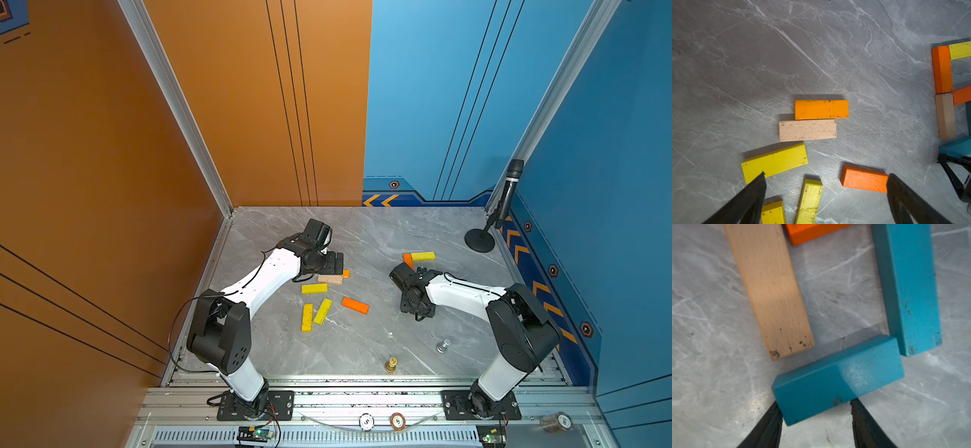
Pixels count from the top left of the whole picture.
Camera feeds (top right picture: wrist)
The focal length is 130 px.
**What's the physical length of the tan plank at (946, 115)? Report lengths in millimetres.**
Maybe 90 millimetres.

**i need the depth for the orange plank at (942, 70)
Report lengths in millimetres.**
Looks like 256 millimetres.

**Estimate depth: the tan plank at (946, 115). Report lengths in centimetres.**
25.8 centimetres from the camera.

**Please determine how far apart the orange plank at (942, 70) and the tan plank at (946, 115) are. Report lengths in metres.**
Close to 0.087 metres.

